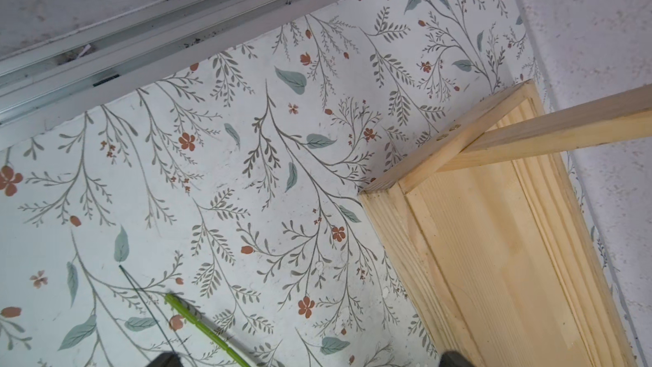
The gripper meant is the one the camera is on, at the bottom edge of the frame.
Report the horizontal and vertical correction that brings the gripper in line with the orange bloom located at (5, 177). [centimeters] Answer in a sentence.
Correction is 22.3 centimeters to the left and 1.9 centimeters up.
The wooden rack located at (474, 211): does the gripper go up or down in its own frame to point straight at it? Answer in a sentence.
In the end effector's frame, pointing straight at the wooden rack located at (474, 211) requires the gripper to move down.
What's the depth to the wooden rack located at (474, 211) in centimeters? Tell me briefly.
About 34.0 centimeters from the camera.
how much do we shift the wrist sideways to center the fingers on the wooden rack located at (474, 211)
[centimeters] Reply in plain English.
For the wooden rack located at (474, 211): 19.5 centimeters to the right.
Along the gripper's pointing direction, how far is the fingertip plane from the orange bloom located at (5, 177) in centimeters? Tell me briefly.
Estimated 12.4 centimeters.
